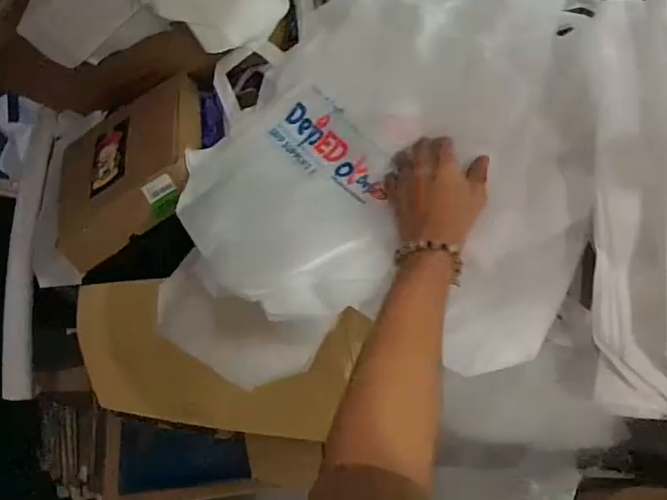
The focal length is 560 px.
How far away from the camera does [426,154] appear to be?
592 mm

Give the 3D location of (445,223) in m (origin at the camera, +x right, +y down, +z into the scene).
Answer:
(0.113, -0.027, 0.563)

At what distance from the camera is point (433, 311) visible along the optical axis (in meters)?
0.482

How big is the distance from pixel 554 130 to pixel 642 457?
0.376 meters

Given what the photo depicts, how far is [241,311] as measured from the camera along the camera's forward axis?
60.6 cm

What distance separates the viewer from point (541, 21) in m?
0.582

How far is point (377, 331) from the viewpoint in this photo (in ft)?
1.519

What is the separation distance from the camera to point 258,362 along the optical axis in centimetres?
59.8

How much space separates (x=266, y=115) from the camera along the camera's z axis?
2.607 ft

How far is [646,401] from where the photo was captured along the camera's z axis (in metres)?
0.443

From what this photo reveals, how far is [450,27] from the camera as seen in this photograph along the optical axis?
639 mm

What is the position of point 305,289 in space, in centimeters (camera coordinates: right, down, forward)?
(-2.8, 3.8, 56.9)

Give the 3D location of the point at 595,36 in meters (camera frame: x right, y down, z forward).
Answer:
(0.255, -0.237, 0.521)
